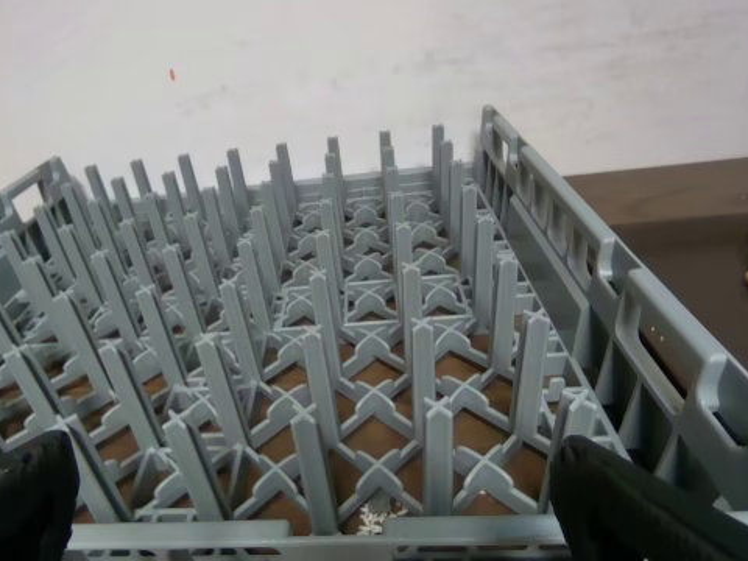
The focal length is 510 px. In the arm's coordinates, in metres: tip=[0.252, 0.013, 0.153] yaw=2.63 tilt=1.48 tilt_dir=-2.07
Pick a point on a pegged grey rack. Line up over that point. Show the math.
Pegged grey rack: at (278, 278)
Going straight down, the gripper lands: below the image
Error right in the image ≈ -0.051 m
Error up in the image ≈ 0.319 m
Image right, in the arm's axes = (cos(yaw), sin(yaw)) = (cos(2.63), sin(2.63)) = (-0.872, 0.490)
Image up, in the arm's axes = (-sin(yaw), cos(yaw)) = (-0.490, -0.872)
Move = error right × image right + error up × image up = -0.051 × (-0.872, 0.490) + 0.319 × (-0.490, -0.872) = (-0.112, -0.303) m
Target = tip + move = (0.252, 0.013) + (-0.112, -0.303) = (0.140, -0.290) m
Distance to move = √((-0.112)² + (-0.303)²) = 0.323 m
Lined up to begin with (within 0.02 m)? 0.323 ≥ 0.02, so no
